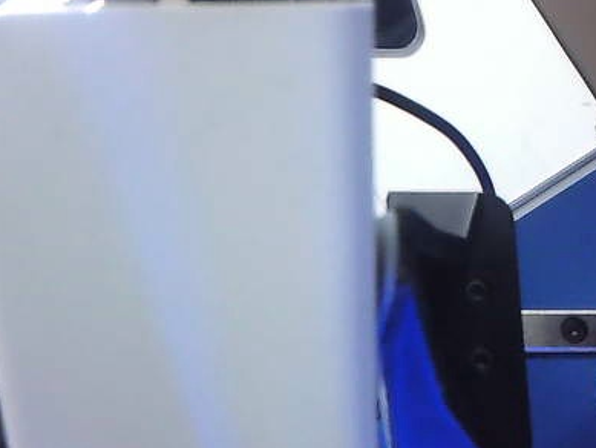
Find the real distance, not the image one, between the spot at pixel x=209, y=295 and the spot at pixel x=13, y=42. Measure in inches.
1.1

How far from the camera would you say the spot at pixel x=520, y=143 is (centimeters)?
191.9

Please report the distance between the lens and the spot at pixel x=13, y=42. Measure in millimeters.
63

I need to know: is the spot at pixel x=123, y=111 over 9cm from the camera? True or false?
False.

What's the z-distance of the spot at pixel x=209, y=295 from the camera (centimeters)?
6.7

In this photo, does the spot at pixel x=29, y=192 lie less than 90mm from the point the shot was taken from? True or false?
True.

